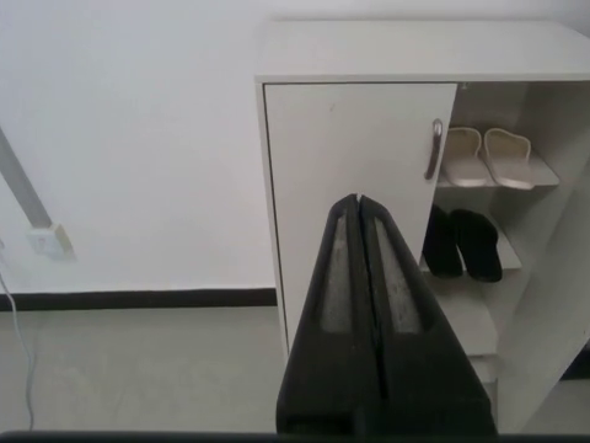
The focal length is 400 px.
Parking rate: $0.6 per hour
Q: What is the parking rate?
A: The parking rate is $0.6 per hour.
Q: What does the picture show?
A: A dark gripper is in front of a white cabinet that has a closed door and open shelves holding beige and black footwear.
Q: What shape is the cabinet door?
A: The cabinet door is rectangular.
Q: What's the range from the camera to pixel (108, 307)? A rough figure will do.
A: The depth is 114cm.
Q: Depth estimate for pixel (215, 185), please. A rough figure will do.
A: About 90cm.
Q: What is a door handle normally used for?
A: It is used to pull a door open or closed.
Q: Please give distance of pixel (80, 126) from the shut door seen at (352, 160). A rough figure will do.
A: Just about 58cm.
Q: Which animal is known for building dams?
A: Beavers are known for building dams.
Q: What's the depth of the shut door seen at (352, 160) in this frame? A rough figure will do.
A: 54cm or so.
